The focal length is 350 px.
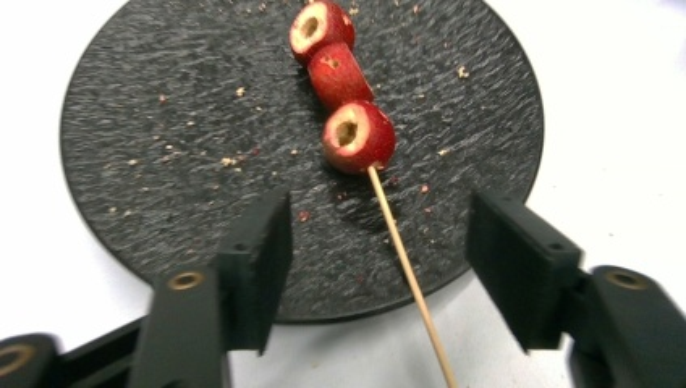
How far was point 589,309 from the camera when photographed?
0.064 m

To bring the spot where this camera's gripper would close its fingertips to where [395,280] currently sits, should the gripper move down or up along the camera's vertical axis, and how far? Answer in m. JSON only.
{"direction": "down", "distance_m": 0.023}

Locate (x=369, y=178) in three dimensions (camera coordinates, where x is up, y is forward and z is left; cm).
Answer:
(0.7, 15.2, -1.1)

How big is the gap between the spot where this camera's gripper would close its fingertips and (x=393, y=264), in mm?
26

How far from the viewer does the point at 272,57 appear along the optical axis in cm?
17.9

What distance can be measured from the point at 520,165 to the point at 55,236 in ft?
0.649

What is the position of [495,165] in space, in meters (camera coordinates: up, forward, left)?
(0.012, 0.148, -0.064)

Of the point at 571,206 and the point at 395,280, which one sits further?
the point at 571,206

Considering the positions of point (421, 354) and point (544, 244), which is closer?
point (544, 244)

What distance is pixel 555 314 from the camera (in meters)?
0.071

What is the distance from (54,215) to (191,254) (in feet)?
0.253

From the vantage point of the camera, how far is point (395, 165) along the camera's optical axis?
155mm

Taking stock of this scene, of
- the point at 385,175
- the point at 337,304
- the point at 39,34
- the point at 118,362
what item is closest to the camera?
the point at 118,362

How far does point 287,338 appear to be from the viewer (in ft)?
0.439

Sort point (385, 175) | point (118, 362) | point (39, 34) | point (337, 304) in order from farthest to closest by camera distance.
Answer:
point (39, 34)
point (385, 175)
point (337, 304)
point (118, 362)

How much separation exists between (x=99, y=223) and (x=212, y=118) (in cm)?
6.4

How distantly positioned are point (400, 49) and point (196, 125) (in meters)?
0.109

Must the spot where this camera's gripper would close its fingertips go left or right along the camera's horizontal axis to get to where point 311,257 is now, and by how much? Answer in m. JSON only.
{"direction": "left", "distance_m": 0.021}

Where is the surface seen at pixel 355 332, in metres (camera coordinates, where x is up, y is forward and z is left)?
(-0.053, 0.136, -0.005)

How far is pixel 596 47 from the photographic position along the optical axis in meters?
0.206

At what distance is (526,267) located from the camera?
0.245 feet

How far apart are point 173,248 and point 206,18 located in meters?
0.125

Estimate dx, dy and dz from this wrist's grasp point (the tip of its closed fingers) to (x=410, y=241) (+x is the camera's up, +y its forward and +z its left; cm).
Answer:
(-1.1, 2.1, -1.6)

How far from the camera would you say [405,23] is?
187 mm

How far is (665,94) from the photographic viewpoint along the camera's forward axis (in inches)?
7.54

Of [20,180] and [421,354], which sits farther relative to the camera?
[20,180]

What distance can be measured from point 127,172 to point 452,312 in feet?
0.467
